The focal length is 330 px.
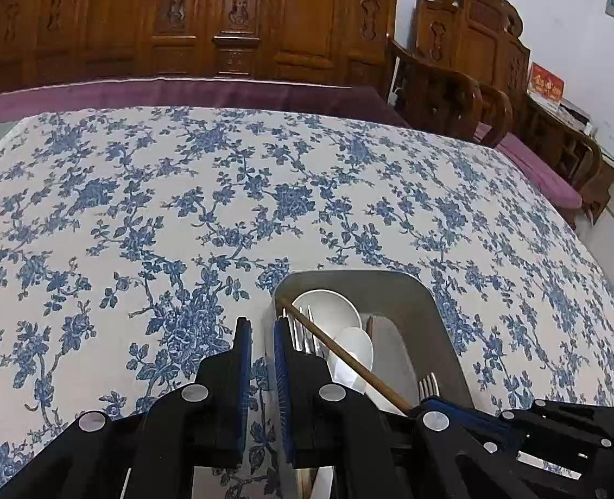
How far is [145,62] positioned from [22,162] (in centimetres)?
82.9

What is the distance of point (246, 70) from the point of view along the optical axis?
3.457 feet

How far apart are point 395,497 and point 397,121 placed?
1.07 meters

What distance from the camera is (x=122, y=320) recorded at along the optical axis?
0.743 feet

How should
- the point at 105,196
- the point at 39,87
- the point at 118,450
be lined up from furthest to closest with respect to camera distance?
the point at 39,87
the point at 105,196
the point at 118,450

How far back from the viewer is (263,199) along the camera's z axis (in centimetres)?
37.2

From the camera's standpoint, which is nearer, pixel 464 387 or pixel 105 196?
pixel 464 387

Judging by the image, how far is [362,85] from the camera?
1172 millimetres

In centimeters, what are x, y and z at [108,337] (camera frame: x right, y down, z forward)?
(-14.7, 6.8, 21.3)

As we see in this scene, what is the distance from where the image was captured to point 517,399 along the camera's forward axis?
0.811ft

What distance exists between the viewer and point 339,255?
1.089 ft

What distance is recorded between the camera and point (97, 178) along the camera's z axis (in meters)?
0.34

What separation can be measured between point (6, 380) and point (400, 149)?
62.3cm

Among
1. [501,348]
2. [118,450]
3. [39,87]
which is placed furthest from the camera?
[39,87]

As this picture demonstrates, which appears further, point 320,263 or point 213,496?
point 320,263

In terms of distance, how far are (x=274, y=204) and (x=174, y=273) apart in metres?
0.14

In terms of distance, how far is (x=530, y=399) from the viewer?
0.816 feet

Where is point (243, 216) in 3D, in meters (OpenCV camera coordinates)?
(-0.066, -0.035, 0.345)

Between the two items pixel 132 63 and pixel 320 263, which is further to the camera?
pixel 132 63

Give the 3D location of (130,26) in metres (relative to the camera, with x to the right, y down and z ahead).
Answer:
(-0.595, -0.795, 0.859)

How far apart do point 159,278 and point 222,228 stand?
3.40 inches

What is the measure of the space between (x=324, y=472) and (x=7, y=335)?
261 mm

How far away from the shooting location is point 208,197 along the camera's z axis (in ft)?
1.16
